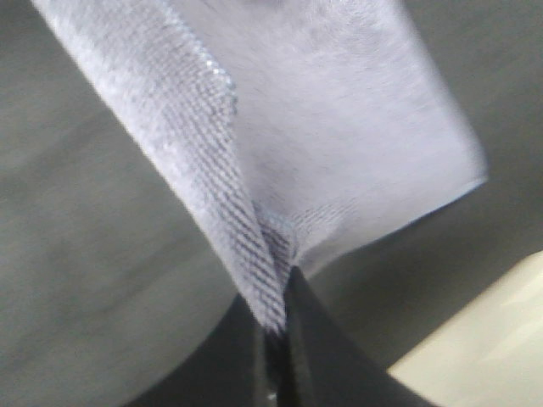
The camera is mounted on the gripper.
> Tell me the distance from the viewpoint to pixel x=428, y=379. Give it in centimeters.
27.3
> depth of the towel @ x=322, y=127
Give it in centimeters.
28.2
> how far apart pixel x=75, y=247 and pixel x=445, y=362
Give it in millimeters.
247
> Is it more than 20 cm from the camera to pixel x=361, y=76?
yes
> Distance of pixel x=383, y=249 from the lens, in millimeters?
280
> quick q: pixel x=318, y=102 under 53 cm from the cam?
yes
